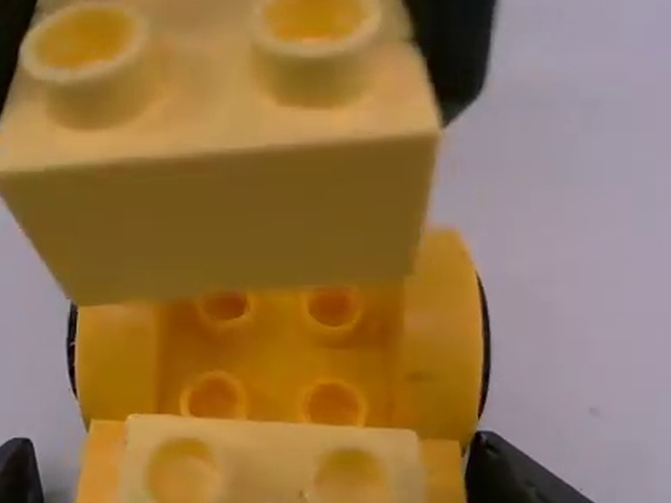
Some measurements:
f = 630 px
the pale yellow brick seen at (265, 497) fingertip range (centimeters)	4
